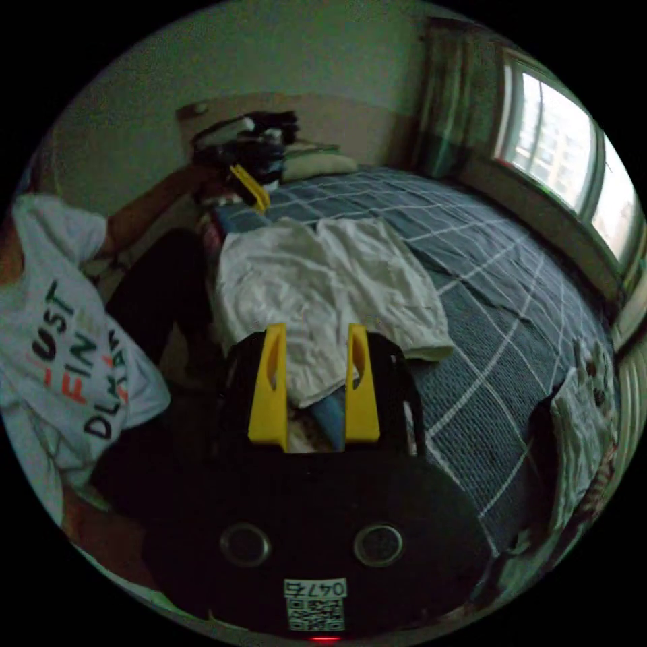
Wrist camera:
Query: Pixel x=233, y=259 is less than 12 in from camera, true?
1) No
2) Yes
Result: 1)
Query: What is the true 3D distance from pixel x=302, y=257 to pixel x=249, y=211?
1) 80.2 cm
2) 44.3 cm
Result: 2)
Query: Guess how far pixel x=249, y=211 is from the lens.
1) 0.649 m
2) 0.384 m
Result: 1)
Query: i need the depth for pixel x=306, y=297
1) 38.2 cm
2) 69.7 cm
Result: 1)
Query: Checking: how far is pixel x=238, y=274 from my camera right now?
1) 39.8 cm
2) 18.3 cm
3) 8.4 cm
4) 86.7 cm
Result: 1)
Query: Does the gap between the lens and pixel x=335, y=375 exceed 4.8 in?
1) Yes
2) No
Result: 1)
